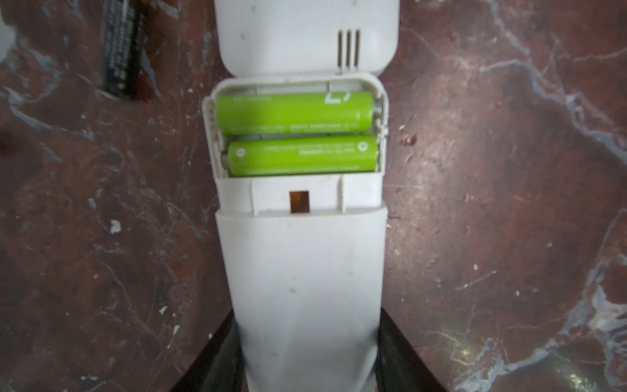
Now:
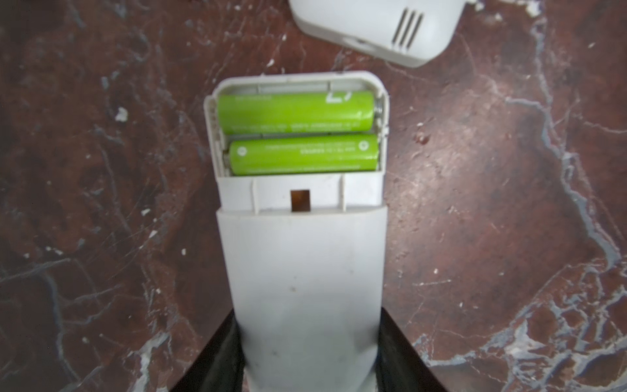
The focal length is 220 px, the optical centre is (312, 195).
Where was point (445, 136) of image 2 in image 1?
[432, 129]
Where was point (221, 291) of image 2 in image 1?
hidden
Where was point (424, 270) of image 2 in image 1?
[463, 271]
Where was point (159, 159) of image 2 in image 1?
[160, 255]
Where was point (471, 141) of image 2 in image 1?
[461, 123]
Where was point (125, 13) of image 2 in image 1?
[92, 135]
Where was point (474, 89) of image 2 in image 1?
[443, 73]
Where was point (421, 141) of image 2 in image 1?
[409, 142]
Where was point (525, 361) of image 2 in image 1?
[619, 331]
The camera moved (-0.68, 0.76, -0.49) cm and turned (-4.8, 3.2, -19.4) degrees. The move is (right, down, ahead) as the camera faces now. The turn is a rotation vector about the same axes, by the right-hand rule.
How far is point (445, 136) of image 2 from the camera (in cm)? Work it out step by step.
Match in image 1: (432, 129)
Lens distortion: small
Corrected for the turn = (432, 129) rotated by (4.8, -3.2, 19.4) degrees = (437, 153)
Shift in y = 153 - 136 = 17 px
Pixels from centre = 153 - 195 = -42 px
Depth = (focal length · move down - pixels from centre · move ahead) / shift = (220 · 0.76 - (-42) · (-0.49)) / 17 = (167.2 - 20.58) / 17 = 146.62 / 17 = 8.6 cm
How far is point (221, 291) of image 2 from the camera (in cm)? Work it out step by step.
Match in image 1: hidden, so can't triangulate
Depth by eye ≈ 11.9 cm
